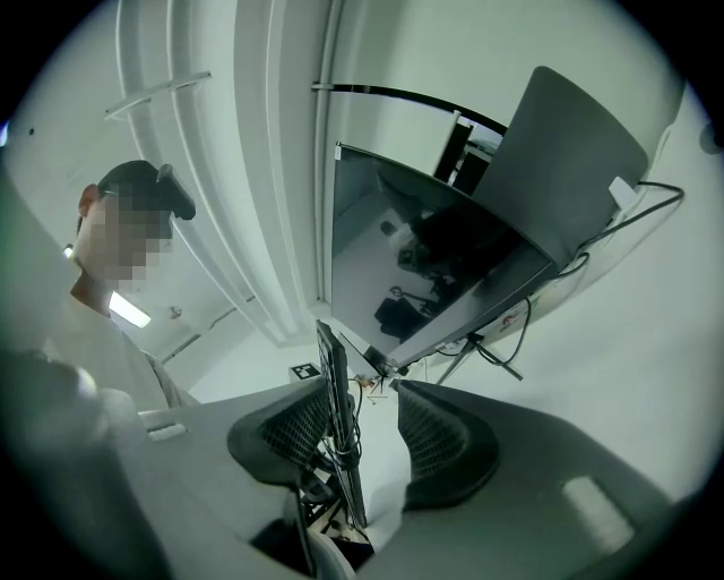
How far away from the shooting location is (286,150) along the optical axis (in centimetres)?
61.7

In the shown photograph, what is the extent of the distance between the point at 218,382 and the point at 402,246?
9.519ft

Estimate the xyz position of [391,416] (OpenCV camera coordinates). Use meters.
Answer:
(0.123, 0.486, 0.599)

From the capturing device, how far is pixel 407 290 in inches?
13.65

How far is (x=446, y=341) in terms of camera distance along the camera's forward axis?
0.376 meters

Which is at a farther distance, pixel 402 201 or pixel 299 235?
pixel 299 235

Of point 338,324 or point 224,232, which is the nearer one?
point 224,232

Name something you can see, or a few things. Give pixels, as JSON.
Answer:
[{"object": "keyboard", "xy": [337, 432]}]

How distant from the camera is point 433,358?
65.5cm

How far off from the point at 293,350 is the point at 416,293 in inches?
93.73

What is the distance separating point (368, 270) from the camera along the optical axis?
38.3 centimetres

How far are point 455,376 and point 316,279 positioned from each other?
142.9 centimetres

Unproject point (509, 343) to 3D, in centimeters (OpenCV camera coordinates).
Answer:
(32.2, 10.6, 29.7)

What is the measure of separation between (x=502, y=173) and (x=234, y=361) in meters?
2.998

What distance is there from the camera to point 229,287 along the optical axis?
1085mm

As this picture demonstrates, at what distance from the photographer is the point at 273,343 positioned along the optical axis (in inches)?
85.51

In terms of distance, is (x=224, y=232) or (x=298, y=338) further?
(x=298, y=338)

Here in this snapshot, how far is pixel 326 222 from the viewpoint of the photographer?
1065mm
